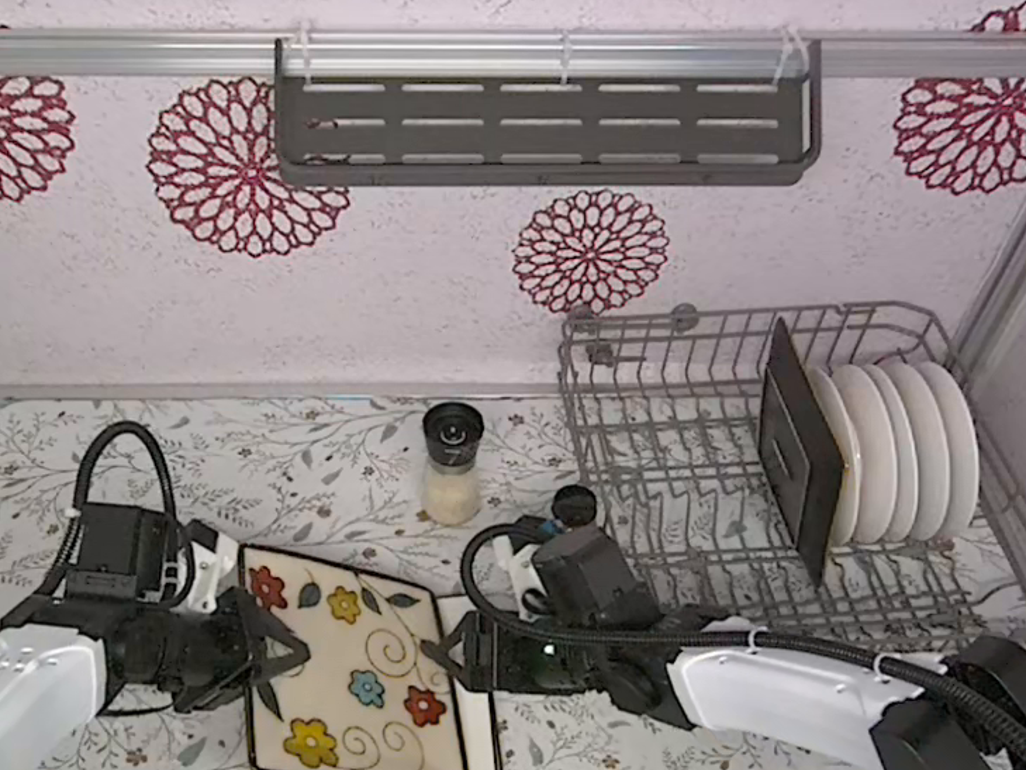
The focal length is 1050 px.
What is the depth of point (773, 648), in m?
0.629
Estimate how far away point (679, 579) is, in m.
1.059
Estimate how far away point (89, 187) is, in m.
1.073
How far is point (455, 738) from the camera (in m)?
0.916
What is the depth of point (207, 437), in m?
1.191
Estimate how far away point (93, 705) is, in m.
0.636
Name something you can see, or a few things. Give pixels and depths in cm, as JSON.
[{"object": "grey wire dish rack", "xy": [663, 399], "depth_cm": 123.4}, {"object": "salt grinder black lid", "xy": [455, 431], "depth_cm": 104.2}]
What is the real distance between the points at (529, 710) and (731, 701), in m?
0.347
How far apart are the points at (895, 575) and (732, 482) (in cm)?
19.0
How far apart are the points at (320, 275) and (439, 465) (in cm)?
27.3
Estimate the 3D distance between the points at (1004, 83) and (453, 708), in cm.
78.3
